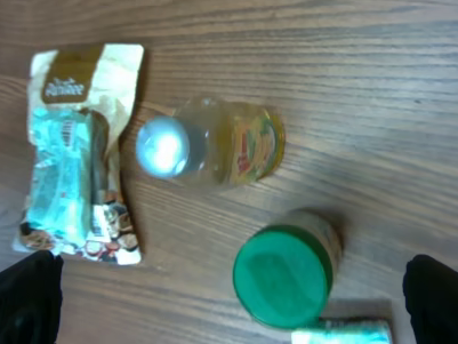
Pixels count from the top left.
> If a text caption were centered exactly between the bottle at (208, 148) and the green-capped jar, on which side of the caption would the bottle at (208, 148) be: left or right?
Left
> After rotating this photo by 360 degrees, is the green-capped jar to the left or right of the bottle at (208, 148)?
Right
